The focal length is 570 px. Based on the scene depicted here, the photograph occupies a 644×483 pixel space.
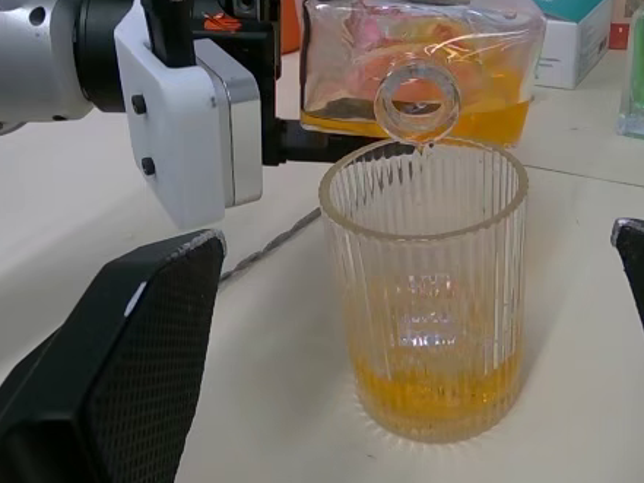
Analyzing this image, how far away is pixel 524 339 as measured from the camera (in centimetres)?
24.0

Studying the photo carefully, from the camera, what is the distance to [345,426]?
0.726ft

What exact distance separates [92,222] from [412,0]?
25.5cm

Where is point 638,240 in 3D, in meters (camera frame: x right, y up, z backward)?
(0.053, 0.000, -0.092)

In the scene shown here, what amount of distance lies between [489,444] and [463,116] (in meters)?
0.120

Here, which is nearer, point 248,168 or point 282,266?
point 248,168

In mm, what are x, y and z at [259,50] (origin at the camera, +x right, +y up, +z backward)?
(-21, 66, -195)

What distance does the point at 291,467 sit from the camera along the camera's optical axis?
0.210 m

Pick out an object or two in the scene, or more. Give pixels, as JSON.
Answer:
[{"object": "ribbed glass", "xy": [427, 292]}]

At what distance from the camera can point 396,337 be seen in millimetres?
191

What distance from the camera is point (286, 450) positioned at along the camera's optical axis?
0.217 m

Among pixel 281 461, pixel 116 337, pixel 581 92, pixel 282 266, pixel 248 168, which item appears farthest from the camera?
pixel 581 92

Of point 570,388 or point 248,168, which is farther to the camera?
point 570,388

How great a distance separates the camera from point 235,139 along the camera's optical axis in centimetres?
15.7

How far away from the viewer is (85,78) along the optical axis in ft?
0.678

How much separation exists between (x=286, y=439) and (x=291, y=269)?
99mm

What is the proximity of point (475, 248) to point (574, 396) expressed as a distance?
91 millimetres

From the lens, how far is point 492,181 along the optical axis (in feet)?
0.647
